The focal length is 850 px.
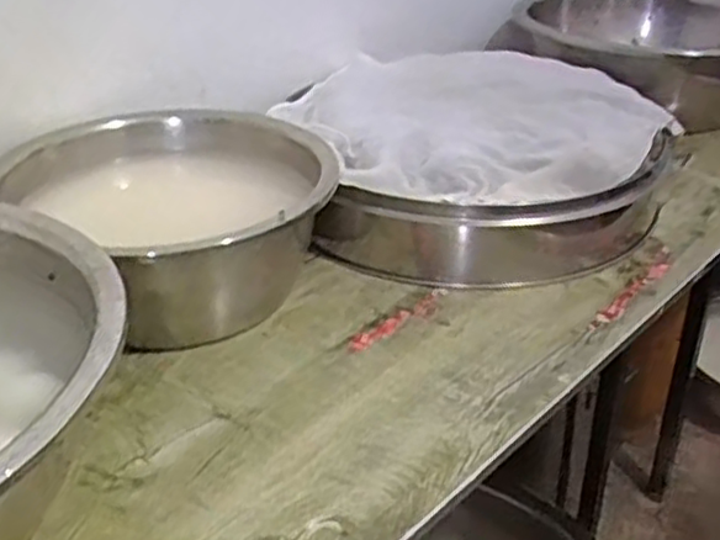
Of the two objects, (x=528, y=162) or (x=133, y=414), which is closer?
(x=133, y=414)

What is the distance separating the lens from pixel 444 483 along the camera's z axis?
0.693 meters

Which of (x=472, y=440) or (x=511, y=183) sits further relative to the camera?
(x=511, y=183)

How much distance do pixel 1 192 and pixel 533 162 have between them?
570 millimetres

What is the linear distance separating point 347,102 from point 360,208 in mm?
181

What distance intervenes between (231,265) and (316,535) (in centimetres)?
27.0

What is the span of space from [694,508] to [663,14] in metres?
1.021

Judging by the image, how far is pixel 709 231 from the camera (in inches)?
43.81

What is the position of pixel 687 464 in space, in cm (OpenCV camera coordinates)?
(69.2, 41.1, 175.9)

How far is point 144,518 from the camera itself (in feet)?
2.160

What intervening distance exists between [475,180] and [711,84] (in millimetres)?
691

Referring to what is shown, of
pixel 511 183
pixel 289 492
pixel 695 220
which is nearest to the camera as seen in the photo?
pixel 289 492

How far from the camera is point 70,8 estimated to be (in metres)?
1.103

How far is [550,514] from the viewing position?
1280 mm

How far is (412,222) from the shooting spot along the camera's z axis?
0.928 meters

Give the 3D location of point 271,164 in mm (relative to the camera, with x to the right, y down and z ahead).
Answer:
(-102, -122, 991)

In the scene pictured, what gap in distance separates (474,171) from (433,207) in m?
0.076

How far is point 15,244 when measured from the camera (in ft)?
2.449

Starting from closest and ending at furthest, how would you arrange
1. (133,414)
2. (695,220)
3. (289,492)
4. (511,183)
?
(289,492) < (133,414) < (511,183) < (695,220)

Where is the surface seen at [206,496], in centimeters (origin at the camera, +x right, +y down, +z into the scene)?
(-12.0, 17.8, 67.4)

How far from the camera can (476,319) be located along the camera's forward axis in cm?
87.9

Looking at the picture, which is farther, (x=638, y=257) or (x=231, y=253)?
(x=638, y=257)

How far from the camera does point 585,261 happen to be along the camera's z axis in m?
0.994
